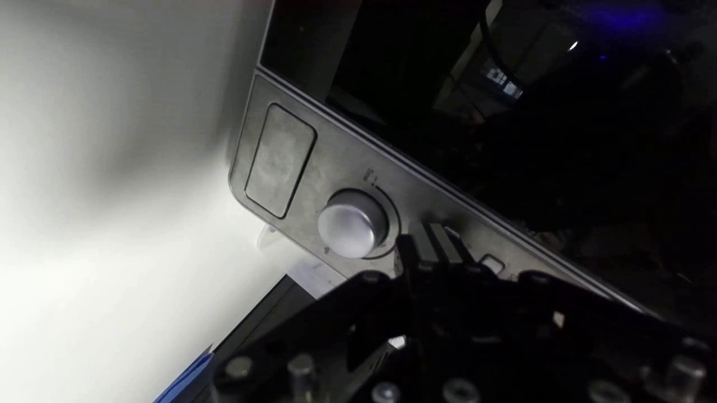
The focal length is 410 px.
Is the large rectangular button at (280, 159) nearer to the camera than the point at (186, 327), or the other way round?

large rectangular button at (280, 159)

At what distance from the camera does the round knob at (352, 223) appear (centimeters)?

18.6

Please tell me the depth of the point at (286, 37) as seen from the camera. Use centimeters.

17.9

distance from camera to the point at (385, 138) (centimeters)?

18.0

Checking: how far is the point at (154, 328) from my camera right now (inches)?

12.9

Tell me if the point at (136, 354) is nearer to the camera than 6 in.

Nope

